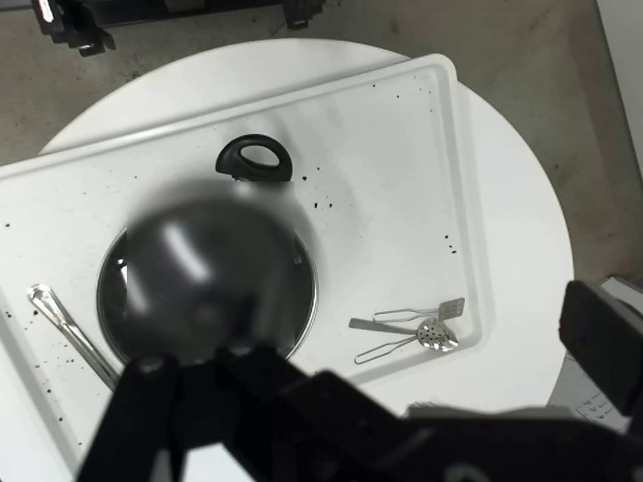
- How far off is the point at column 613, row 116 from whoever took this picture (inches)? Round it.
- about 60 in
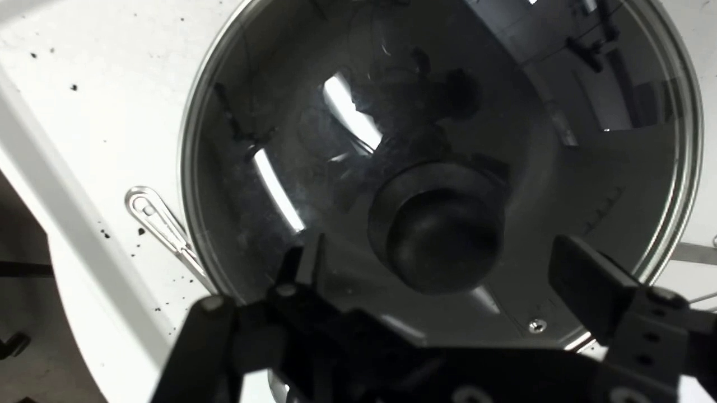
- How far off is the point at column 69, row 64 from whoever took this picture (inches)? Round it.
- about 13 in
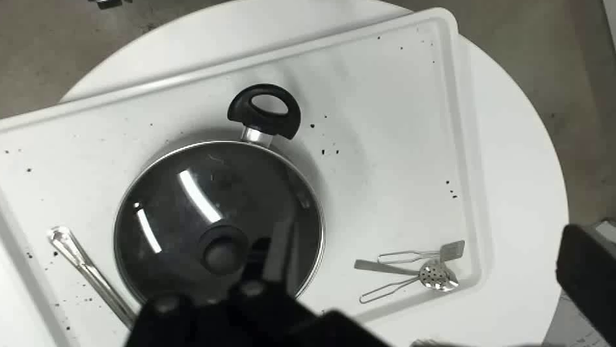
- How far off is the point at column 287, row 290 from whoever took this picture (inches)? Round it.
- about 5 in
